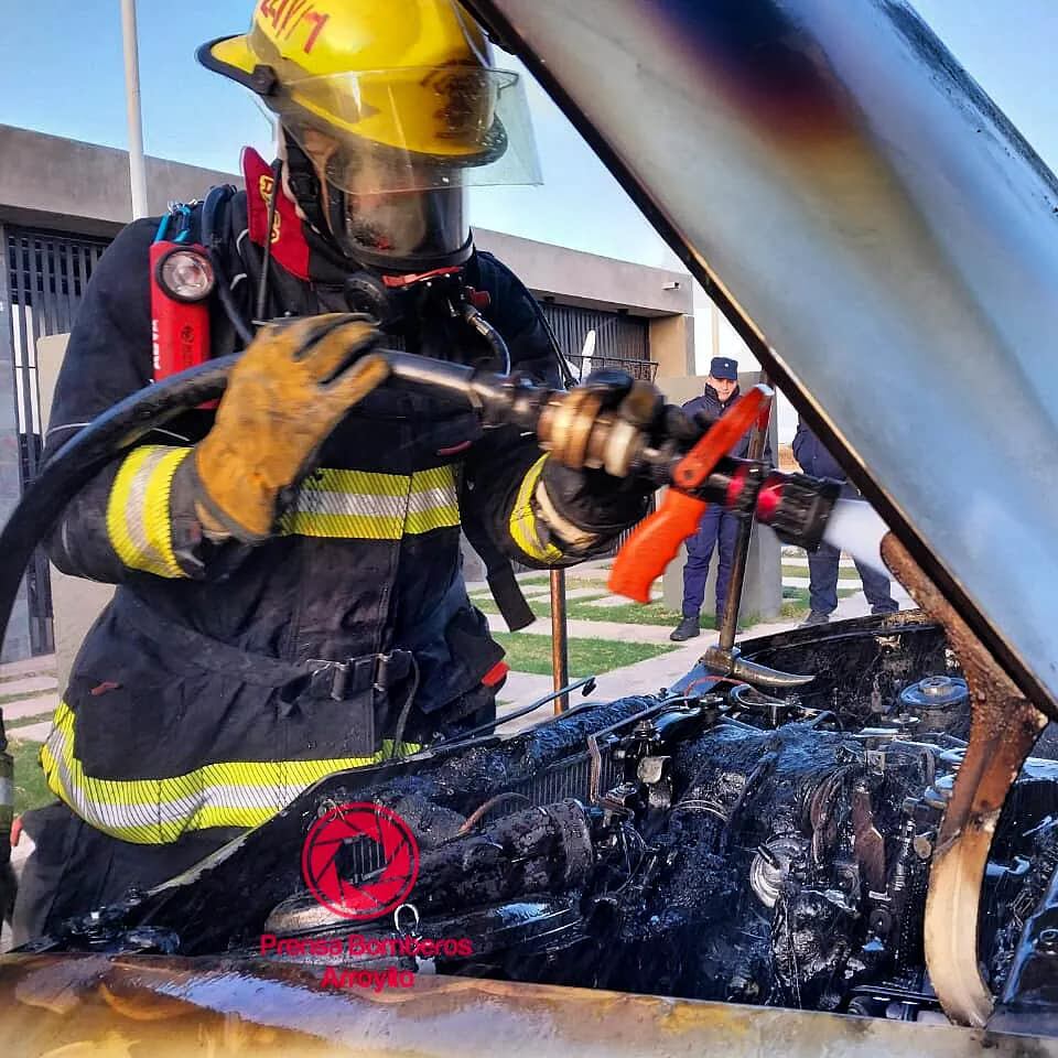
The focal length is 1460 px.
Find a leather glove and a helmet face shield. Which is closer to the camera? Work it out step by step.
Leather glove: at (279, 419), depth ≈ 127.8 cm
Helmet face shield: at (414, 127), depth ≈ 149.0 cm
Comparison: 127.8 < 149.0
Closer to the camera: leather glove
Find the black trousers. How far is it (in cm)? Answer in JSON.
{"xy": [93, 867], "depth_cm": 153.1}
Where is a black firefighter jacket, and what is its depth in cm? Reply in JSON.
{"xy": [293, 598], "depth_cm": 156.3}
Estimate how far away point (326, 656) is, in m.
1.573
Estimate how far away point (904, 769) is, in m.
1.342
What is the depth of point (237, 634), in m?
1.564
